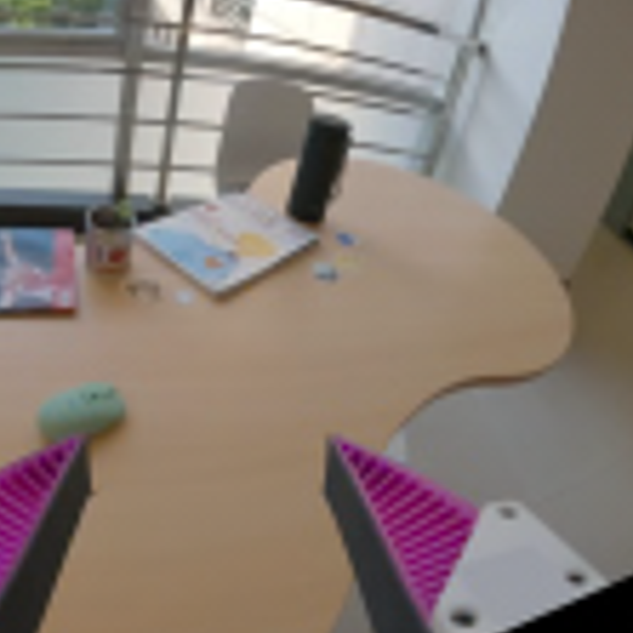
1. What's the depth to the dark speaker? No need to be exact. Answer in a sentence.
Its depth is about 36in.
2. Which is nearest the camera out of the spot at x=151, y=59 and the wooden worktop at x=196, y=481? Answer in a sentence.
The wooden worktop at x=196, y=481 is in front.
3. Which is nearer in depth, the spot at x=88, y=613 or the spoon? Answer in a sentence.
I can't answer that: there isn't a spoon in the photo.
